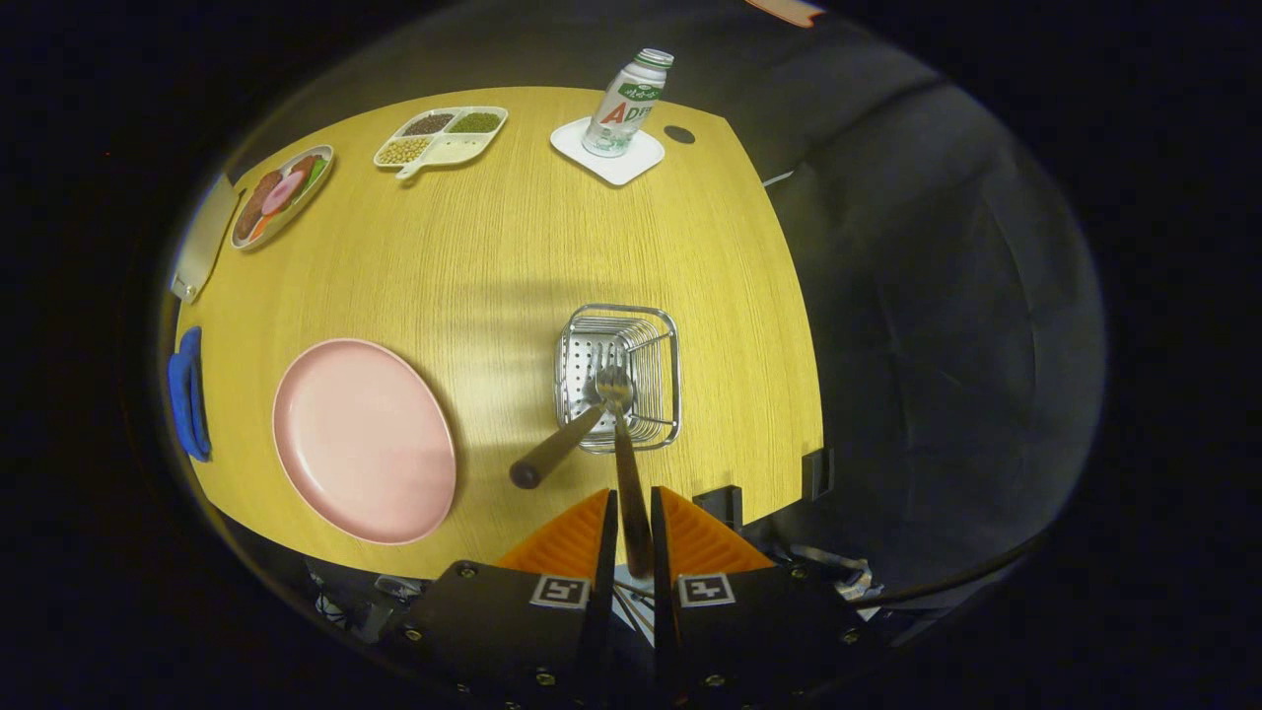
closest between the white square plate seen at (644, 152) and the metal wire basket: the metal wire basket
